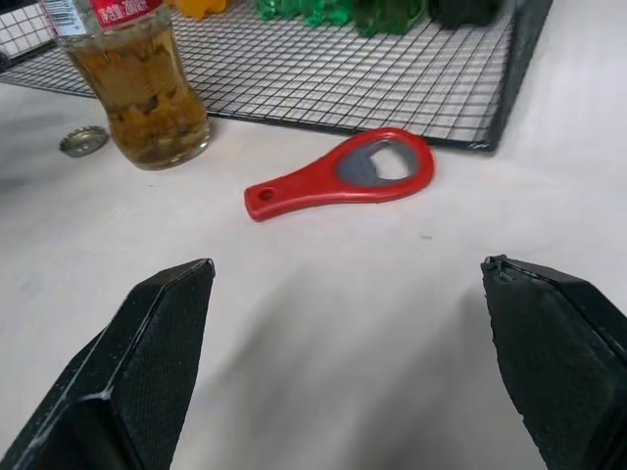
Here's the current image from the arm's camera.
1. Camera-wise, the surface at (401, 412) or the surface at (174, 227), which is closer?
The surface at (401, 412) is closer to the camera.
2. Relative to the camera, is the surface at (72, 150) nearer than the surface at (223, 406)? Answer yes or no.
No.
3. Which one is farther, camera-wise: the surface at (374, 287) or the surface at (224, 96)?
The surface at (224, 96) is further away.
4. Determine the distance from the surface at (224, 96) to the surface at (174, 227).
Just about 13.6 cm.
